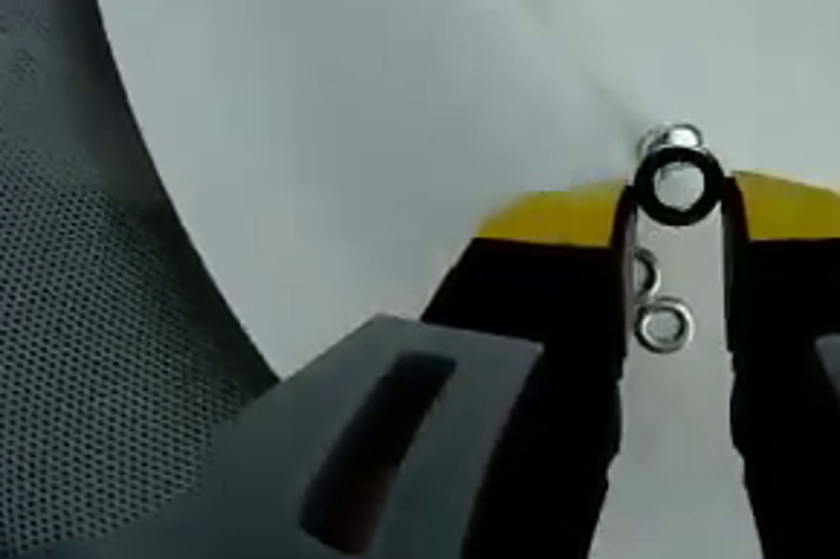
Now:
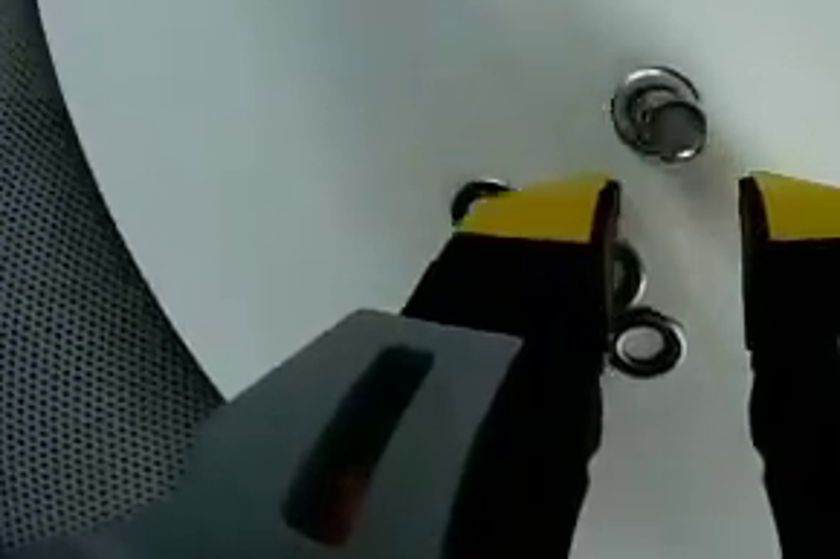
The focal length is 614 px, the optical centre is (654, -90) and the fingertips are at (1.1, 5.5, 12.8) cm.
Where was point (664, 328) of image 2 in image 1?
[679, 311]
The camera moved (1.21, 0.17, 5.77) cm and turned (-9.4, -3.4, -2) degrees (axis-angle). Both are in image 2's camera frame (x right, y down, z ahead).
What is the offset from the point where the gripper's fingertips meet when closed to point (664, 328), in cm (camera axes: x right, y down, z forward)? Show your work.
In image 1: (679, 311)
Lens distortion: too large to triangulate
Estimated depth ≈ 11.8 cm
Right of the camera ≈ 0.2 cm
Down from the camera ≈ 9.7 cm
From the fingertips = (right, down, depth) - fingertips = (0.2, 9.7, 11.8) - (1.1, 5.5, 12.8) = (-0.9, 4.2, -1.0) cm
Is that point where the fingertips would close? no
